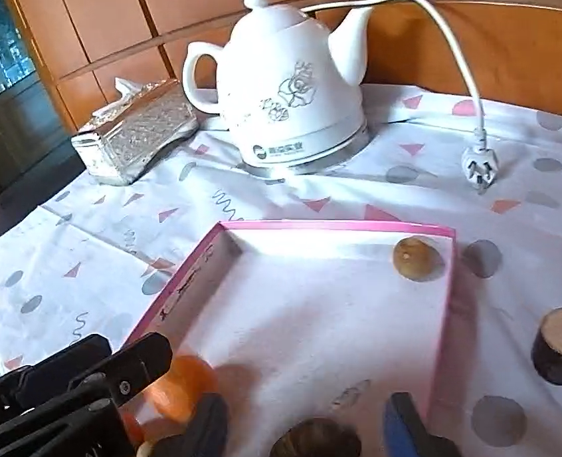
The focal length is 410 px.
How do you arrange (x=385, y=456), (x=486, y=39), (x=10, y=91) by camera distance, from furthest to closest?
(x=10, y=91) > (x=486, y=39) > (x=385, y=456)

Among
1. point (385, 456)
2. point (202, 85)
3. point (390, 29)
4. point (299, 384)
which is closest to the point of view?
point (385, 456)

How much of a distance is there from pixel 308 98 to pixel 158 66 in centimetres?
53.8

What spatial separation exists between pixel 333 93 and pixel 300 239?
0.554 feet

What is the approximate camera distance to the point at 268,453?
0.19m

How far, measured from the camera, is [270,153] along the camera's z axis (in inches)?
16.48

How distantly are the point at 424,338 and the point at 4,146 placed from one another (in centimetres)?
432.7

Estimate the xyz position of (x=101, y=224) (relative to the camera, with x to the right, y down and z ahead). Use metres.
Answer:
(-0.231, -0.011, 0.492)

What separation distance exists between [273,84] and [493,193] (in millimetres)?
219

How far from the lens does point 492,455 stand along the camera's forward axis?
0.494 feet

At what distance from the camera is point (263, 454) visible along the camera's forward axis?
18.7 centimetres

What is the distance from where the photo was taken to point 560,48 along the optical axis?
310 mm

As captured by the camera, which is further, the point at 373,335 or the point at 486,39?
the point at 486,39

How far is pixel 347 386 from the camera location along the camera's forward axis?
20.7cm

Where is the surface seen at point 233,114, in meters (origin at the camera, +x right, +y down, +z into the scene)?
(-0.049, -0.118, 0.411)

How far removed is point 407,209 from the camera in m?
0.30

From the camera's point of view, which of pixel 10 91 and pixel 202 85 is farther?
pixel 10 91

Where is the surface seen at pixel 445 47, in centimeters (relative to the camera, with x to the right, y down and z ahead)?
(17.7, -20.9, 40.0)

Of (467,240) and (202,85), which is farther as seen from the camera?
(202,85)

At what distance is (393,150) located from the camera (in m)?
0.40

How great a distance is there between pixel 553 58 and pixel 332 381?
0.38 m

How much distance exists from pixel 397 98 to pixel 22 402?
17.93 inches

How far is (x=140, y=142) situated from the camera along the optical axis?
57.0 cm
